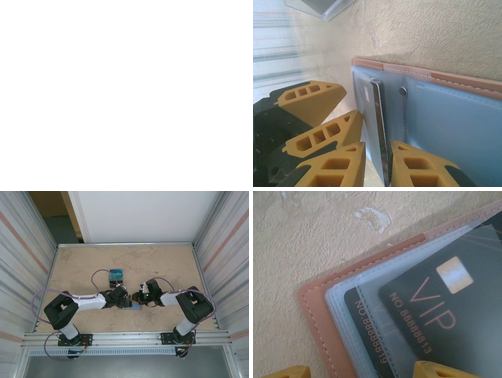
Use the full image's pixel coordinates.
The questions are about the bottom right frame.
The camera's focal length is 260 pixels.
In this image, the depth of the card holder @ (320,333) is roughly 4.2 in.
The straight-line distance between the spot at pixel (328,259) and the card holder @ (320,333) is 1.2 in.
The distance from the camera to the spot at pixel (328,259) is 4.3 in.
